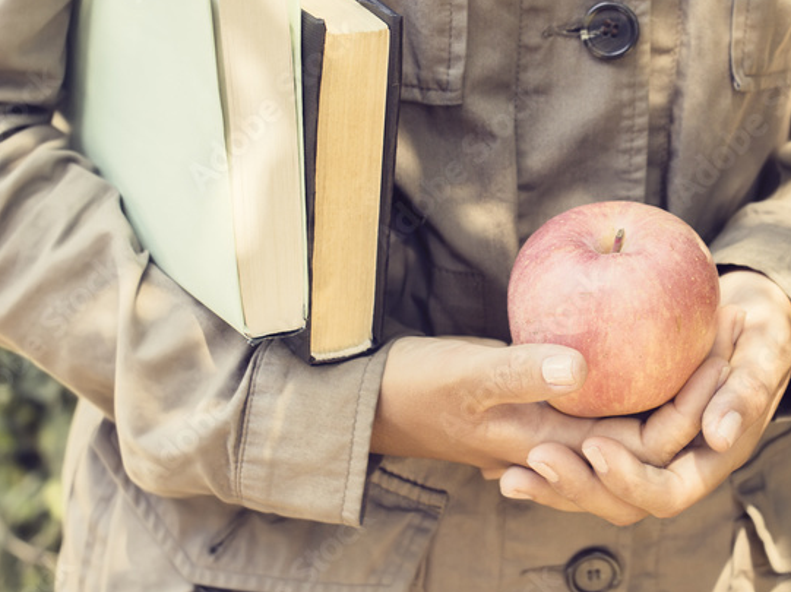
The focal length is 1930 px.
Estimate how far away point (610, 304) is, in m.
0.75
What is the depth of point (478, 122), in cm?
79.6
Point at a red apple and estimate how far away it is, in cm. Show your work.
Pixel: (617, 303)
Endpoints: (560, 214), (674, 393)
Size in the image = √((674 − 560)² + (393 − 214)²) = 212 px
Physical size ≈ 8.3 cm
Distance = focal length × physical size / size in the image = 1930 × 8.3 / 212 = 75.6 cm
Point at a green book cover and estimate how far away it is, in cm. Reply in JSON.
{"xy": [193, 110], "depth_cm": 73.3}
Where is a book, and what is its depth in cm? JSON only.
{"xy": [326, 113], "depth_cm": 72.2}
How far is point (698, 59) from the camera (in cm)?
81.8
